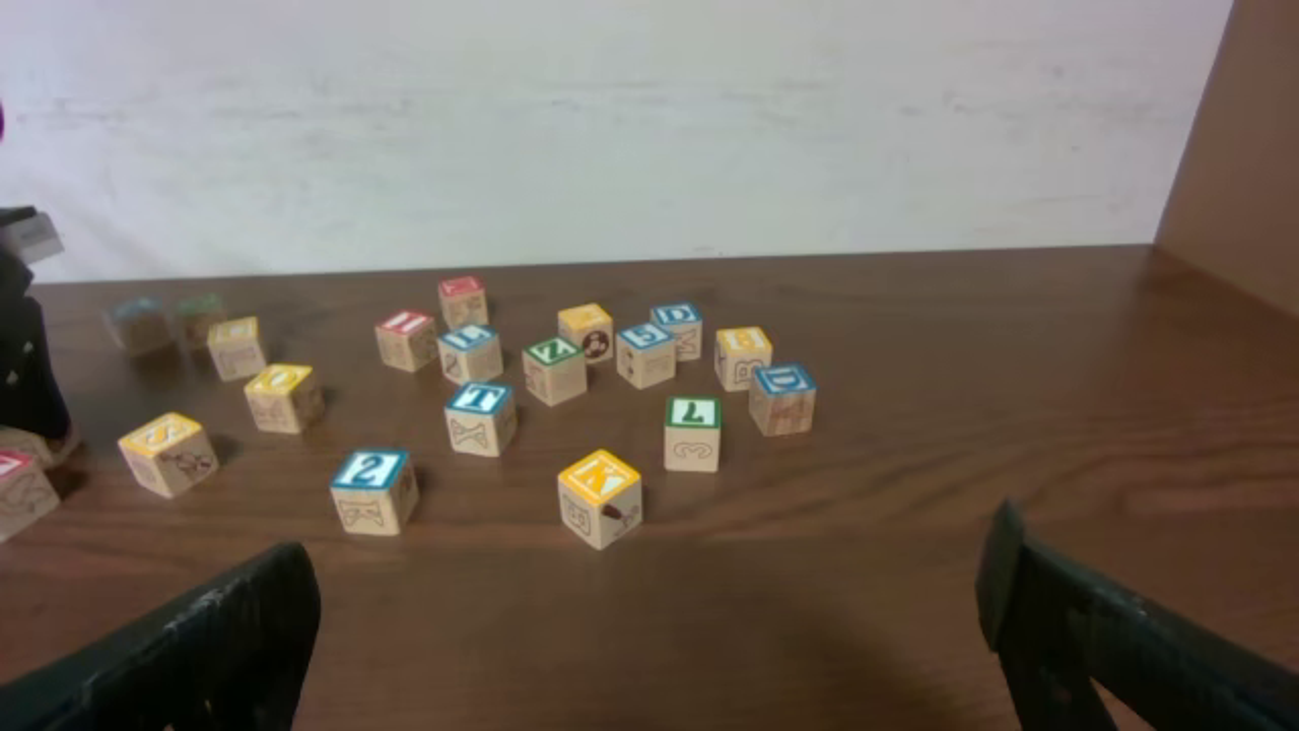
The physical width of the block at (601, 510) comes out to 1.7 inches.
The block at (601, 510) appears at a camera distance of 12.0 inches.
